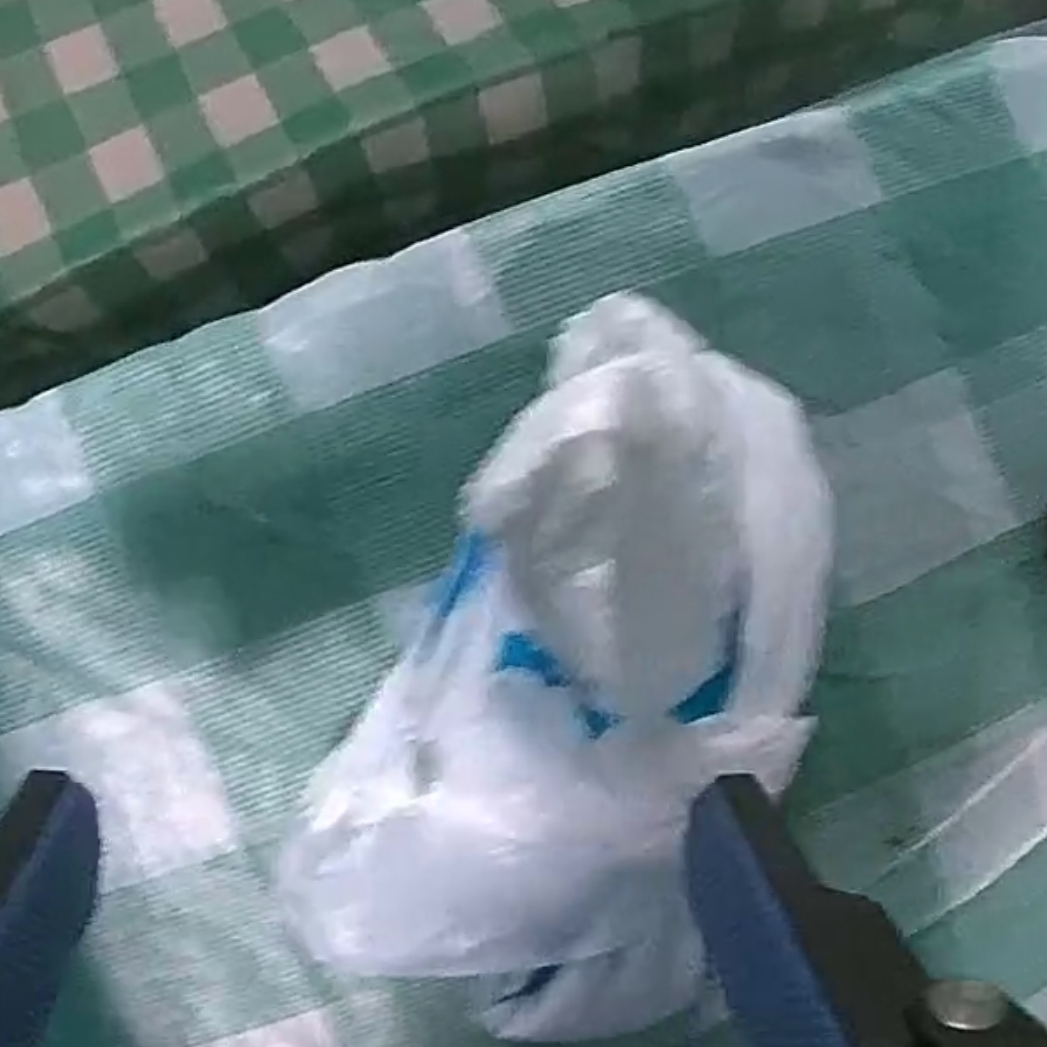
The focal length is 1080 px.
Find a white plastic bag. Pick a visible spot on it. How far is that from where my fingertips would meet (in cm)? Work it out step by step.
Where the fingertips would meet: at (383, 784), depth ≈ 13.1 cm
White plastic bag: at (620, 641), depth ≈ 11.2 cm
Forward = object depth - fingertip depth = 11.2 - 13.1 = -1.9 cm
Right of the fingertips ≈ 2.5 cm
Down from the fingertips ≈ -2.0 cm
Straight-line distance = √(forward² + right² + down²) = √((-1.9)² + 2.5² + (-2.0)²) = 3.7 cm
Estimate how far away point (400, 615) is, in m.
0.160
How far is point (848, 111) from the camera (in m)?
0.161
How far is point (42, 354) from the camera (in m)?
0.518
